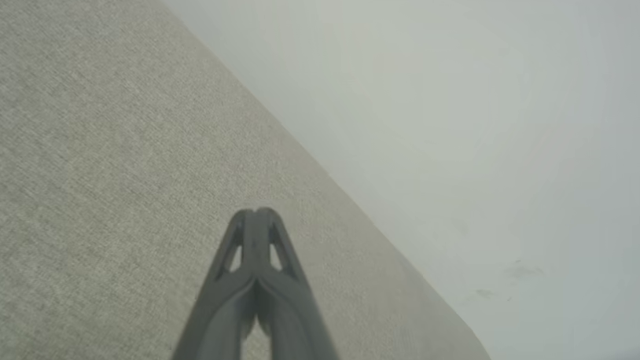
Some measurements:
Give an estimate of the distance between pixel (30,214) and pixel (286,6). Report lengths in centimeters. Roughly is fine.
50 cm.
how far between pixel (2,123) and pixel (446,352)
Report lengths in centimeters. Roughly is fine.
52 cm.
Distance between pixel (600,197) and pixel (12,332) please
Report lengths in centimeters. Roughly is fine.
88 cm.
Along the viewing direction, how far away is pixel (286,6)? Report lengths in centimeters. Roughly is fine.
57 cm.
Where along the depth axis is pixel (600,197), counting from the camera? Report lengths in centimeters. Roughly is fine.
75 cm.
